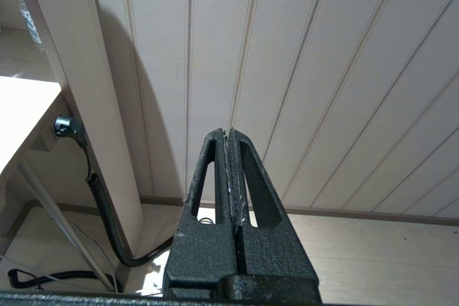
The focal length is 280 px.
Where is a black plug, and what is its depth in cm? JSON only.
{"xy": [68, 126], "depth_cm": 41.5}
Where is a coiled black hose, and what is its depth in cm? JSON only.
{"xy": [132, 262], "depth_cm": 89.6}
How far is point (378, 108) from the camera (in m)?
0.625
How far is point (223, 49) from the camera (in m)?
0.563
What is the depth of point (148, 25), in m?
0.542
